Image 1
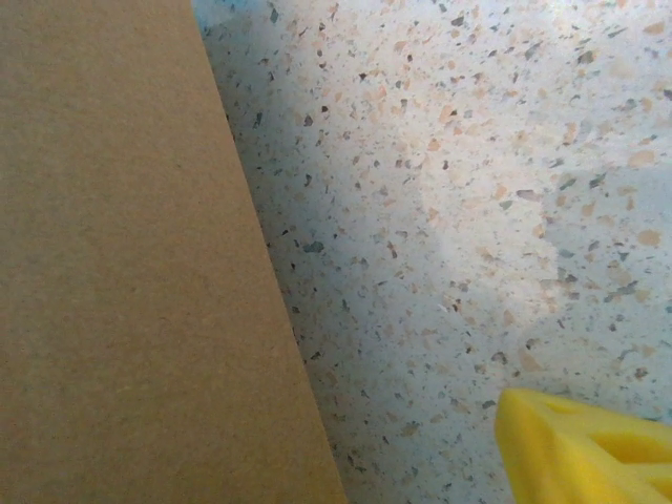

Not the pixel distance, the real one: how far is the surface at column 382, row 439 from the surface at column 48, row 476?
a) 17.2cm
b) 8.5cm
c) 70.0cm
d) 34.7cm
b
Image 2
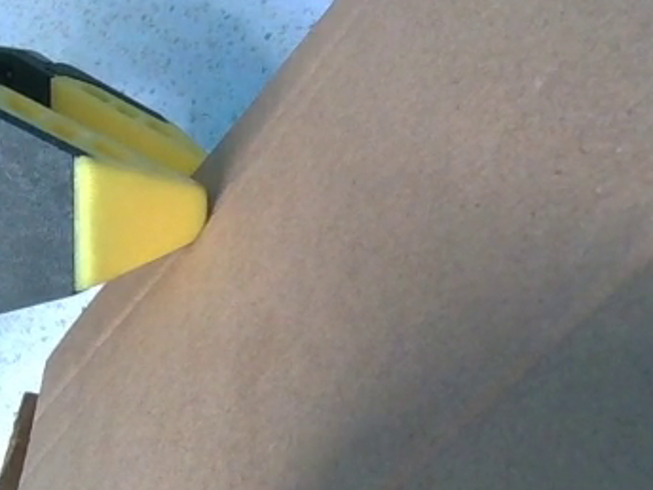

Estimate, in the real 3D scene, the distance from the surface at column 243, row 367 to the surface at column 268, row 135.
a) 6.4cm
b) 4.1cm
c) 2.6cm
a
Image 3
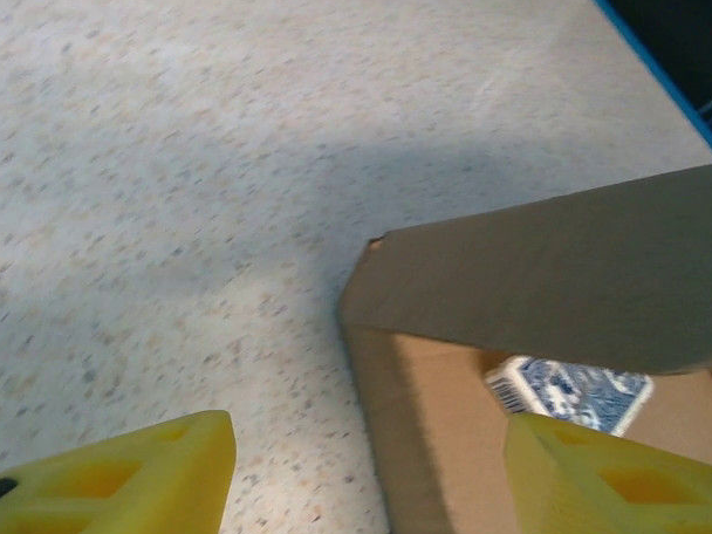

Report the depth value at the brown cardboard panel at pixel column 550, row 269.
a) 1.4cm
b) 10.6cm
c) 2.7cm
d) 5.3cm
b
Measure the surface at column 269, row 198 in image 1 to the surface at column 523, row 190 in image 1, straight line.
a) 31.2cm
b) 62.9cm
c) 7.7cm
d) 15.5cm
c
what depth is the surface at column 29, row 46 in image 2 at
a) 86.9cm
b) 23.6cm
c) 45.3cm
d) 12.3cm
c
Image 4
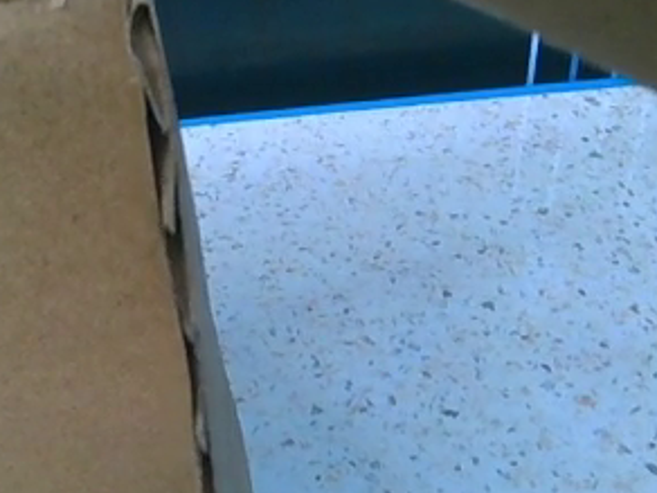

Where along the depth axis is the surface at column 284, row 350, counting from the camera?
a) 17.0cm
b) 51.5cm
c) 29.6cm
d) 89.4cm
c
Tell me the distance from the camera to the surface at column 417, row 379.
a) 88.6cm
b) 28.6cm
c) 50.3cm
b
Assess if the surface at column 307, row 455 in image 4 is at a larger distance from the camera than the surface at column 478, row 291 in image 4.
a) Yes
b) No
b
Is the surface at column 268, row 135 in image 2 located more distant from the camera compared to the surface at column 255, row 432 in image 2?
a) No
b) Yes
b
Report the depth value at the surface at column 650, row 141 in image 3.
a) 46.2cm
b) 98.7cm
a
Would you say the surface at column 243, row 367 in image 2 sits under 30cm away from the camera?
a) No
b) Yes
b
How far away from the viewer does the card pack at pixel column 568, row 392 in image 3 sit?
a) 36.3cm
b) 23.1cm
b
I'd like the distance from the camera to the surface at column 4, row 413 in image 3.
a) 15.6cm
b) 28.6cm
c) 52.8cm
a
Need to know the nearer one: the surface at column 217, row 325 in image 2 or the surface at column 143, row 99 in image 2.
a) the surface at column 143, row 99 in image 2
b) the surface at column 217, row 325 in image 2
b
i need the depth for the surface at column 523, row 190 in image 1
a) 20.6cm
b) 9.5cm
b
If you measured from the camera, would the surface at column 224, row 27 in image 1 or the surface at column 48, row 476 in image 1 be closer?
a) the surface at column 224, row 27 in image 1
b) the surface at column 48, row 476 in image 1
b
